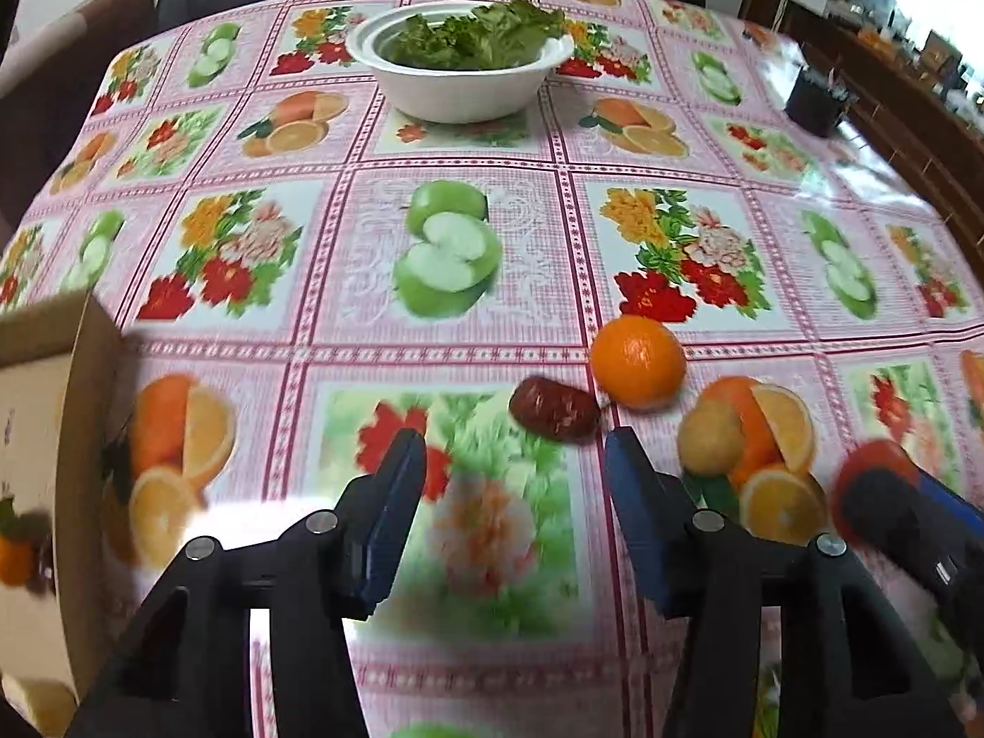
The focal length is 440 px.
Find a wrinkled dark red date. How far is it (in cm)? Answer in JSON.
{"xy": [549, 408], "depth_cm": 14.6}
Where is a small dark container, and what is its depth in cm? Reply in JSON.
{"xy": [819, 102], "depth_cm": 30.4}
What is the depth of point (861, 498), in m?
0.077
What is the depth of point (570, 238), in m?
0.211
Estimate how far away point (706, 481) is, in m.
0.148
